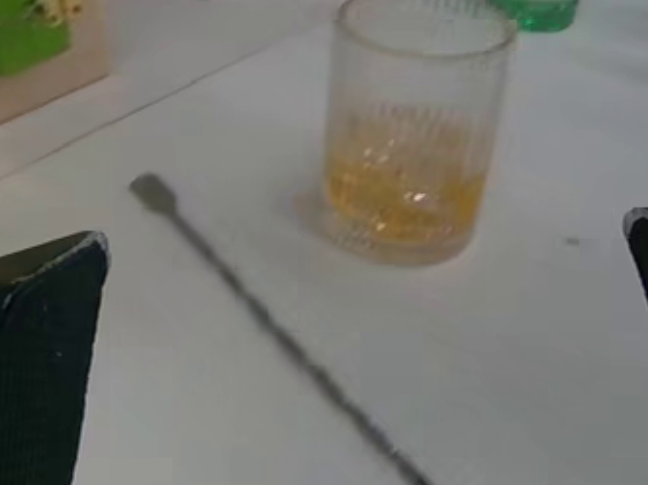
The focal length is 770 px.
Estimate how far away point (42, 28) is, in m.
0.397
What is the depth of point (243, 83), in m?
0.452
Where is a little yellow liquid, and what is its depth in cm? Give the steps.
Pixel: (406, 196)
Edges: (326, 179), (484, 189)
Span in pixels = sqrt((484 - 326)^2 + (189 - 179)^2) = 158 px
Physical span ≈ 6.5 cm
Distance from the camera = focal length * physical span / span in pixels = 770 * 6.5 / 158 = 31.7 cm
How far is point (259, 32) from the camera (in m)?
0.510
